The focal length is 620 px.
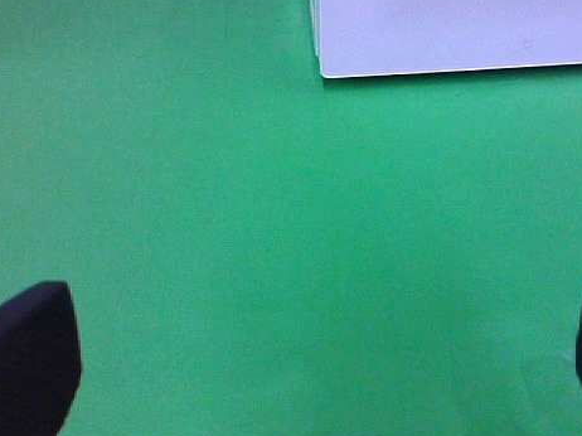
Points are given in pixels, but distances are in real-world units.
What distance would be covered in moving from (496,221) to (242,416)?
0.729 feet

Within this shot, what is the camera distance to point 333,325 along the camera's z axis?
41.1cm

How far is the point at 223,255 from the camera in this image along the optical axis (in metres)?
0.447

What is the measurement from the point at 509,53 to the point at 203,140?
0.270 m

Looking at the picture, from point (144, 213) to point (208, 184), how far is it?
2.03 inches

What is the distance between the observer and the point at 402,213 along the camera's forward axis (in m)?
0.459

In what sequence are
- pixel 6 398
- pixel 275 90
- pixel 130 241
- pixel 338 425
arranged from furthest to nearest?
pixel 275 90 → pixel 130 241 → pixel 338 425 → pixel 6 398

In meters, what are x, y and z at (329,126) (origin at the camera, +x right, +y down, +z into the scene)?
(0.032, -0.076, 0.514)

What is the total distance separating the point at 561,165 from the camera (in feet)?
1.564

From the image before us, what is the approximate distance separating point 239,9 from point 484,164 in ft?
0.969

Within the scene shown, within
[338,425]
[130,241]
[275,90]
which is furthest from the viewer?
[275,90]

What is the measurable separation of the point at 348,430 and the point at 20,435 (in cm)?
29.1

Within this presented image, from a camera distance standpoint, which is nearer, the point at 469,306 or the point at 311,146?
the point at 469,306

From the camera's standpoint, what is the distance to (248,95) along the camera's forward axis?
0.541 m

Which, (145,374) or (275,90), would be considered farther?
(275,90)

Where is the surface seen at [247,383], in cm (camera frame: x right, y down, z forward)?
(-2.6, 10.0, 39.3)

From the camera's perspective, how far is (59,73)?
56.9 cm

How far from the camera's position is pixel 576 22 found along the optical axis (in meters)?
0.491

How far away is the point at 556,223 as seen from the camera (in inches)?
17.55

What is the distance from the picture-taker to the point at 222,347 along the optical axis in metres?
0.408

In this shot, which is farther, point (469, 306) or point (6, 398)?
point (469, 306)

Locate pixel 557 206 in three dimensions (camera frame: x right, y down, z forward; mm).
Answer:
(199, -9, 455)

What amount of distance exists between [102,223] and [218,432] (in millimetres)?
179
